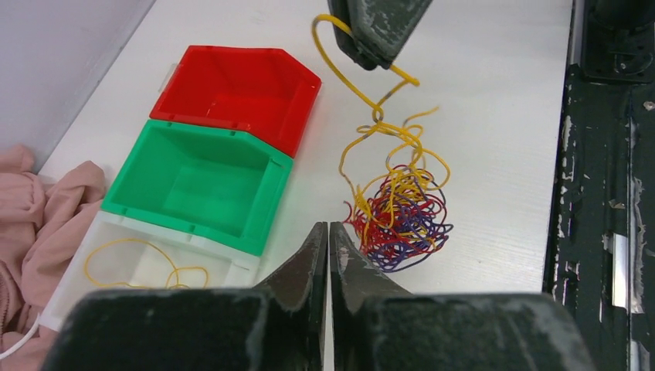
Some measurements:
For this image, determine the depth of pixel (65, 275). Around 33.8 cm
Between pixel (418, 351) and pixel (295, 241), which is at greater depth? Pixel (295, 241)
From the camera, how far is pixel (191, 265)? Around 39.7 cm
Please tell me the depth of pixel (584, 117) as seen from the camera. Around 37.8 cm
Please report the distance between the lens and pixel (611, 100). Around 37.9 cm
